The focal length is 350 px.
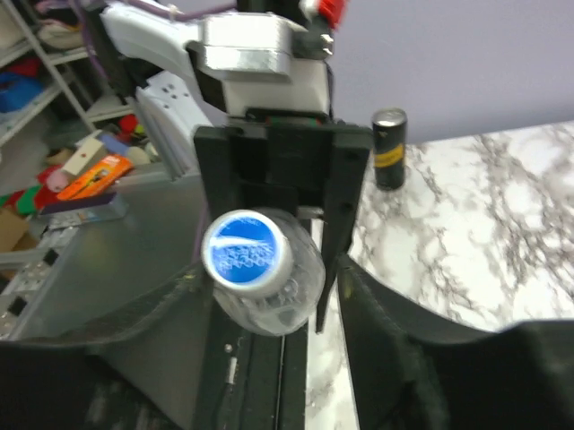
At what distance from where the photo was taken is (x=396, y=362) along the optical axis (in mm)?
68

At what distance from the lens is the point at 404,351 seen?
6.3cm

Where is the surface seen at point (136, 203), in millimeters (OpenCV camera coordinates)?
(-353, -30, 811)

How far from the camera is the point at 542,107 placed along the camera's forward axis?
0.702 metres

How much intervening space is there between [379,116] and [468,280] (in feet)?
0.943

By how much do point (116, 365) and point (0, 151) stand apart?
9.359ft

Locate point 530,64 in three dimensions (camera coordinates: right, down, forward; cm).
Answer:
(44.7, -28.4, 64.6)

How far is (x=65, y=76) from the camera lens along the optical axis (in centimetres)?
224.5

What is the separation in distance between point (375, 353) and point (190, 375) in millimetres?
60

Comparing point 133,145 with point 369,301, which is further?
point 133,145

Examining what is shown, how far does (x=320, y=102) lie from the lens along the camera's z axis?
201 millimetres

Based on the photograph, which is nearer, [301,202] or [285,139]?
[285,139]

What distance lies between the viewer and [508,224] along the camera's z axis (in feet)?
1.792

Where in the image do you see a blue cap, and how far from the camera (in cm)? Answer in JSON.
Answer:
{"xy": [246, 253], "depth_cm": 12.4}

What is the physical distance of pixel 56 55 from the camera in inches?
79.48

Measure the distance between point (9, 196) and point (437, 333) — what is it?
2.599 metres

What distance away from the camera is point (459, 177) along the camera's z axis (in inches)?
25.25
